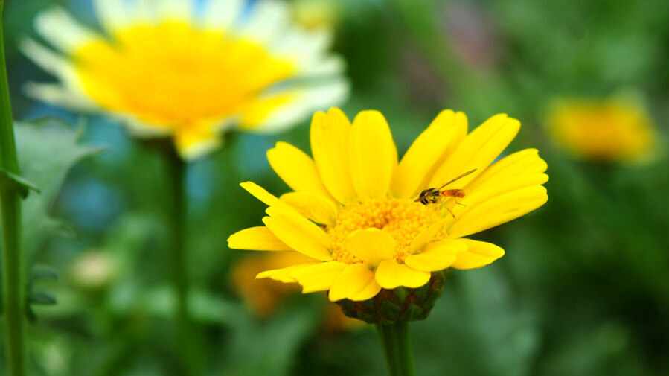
[request] distance the green leaf at [46, 173] and the green flower stem at [181, 304]
A) 1.8 inches B) 6.4 inches C) 12.1 inches D) 3.4 inches
[reply] A
[request] If you stretched a string from the flower center disc at [384, 220] straight to the yellow daisy flower at [186, 60], how long would it be?
A) 1.6 inches B) 3.2 inches C) 0.8 inches
[reply] B
[request] Is the spot at pixel [216, 247] in excess of 5.9 inches from the lens?
A) No B) Yes
[reply] B
[request] depth of the flower center disc at [384, 220]
A) 25.7 inches B) 13.1 inches C) 6.6 inches
[reply] C
[request] depth of the green leaf at [46, 173]
A) 15.4 inches B) 1.5 inches C) 3.2 inches D) 7.0 inches
[reply] D
[request] which of the spot at pixel [387, 167] and the yellow daisy flower at [186, 60] does the camera see from farther away
A) the yellow daisy flower at [186, 60] B) the spot at pixel [387, 167]
[reply] A
[request] Compute the depth of the green flower stem at [181, 304] in camera coordinates.
A) 8.5 inches B) 12.6 inches C) 5.8 inches
[reply] A
[request] Report the depth value at the spot at pixel [309, 363].
A) 22.9 inches B) 10.9 inches
[reply] B
